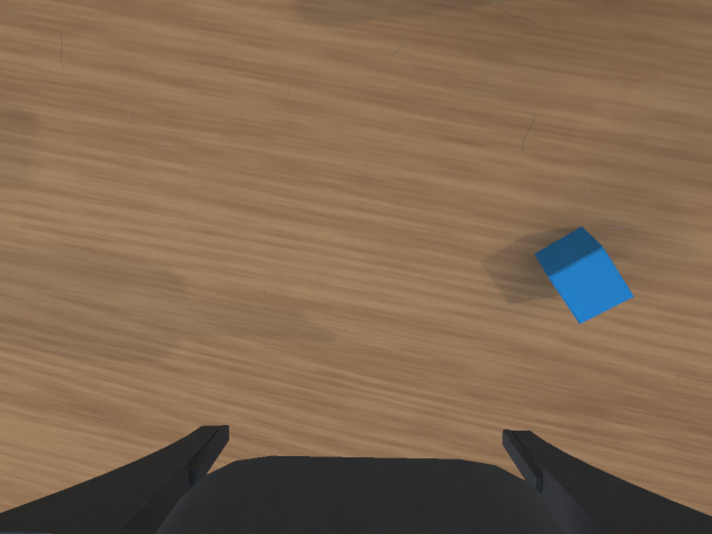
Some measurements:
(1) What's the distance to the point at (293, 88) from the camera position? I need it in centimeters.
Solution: Approx. 19 centimeters.
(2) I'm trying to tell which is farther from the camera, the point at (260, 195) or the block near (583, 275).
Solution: The point at (260, 195).
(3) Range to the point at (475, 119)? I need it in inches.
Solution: Approx. 7 inches.
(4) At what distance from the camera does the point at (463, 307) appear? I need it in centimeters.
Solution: Approx. 22 centimeters.
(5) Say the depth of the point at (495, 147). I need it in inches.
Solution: Approx. 7 inches.
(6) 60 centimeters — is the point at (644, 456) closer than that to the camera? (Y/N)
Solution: Y.
